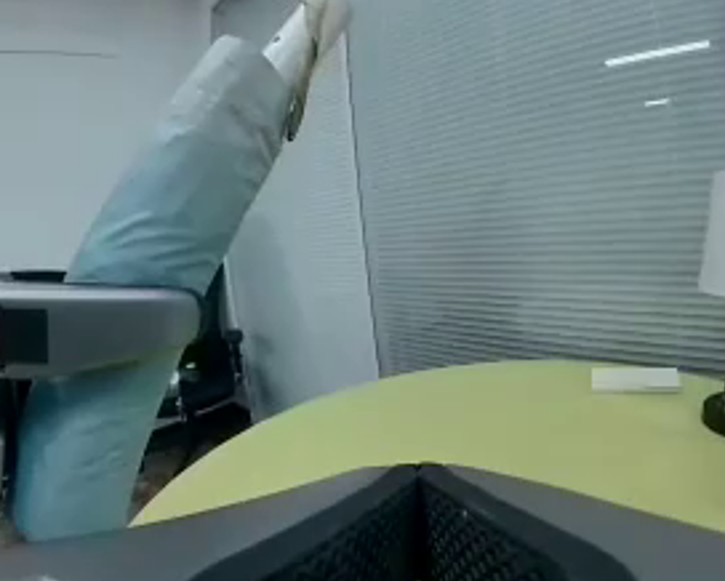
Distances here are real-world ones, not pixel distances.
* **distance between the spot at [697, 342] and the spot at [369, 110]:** 1097 mm
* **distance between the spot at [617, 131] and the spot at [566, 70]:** 184 mm
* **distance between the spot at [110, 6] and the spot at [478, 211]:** 2325 mm
